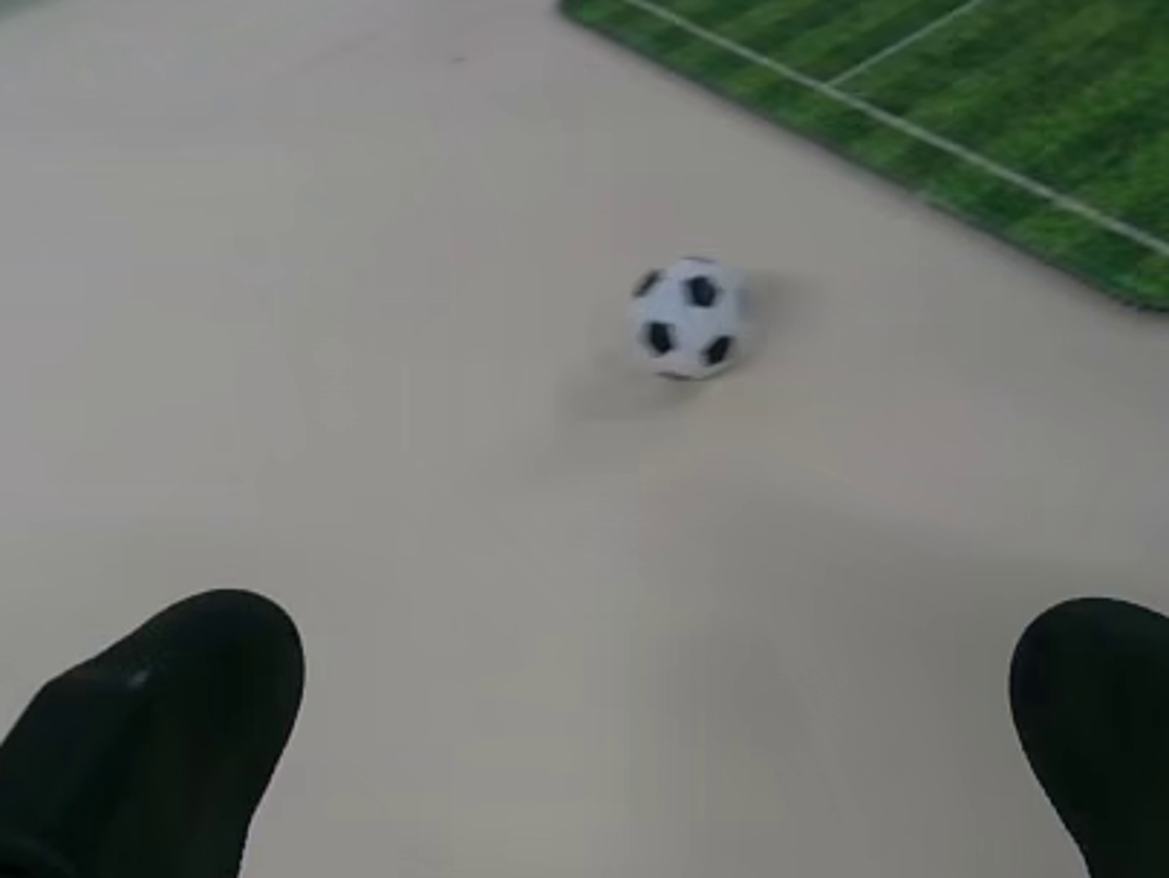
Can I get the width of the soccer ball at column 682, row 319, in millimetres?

21 millimetres

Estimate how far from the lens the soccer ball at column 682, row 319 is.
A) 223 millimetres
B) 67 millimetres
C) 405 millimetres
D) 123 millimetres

A

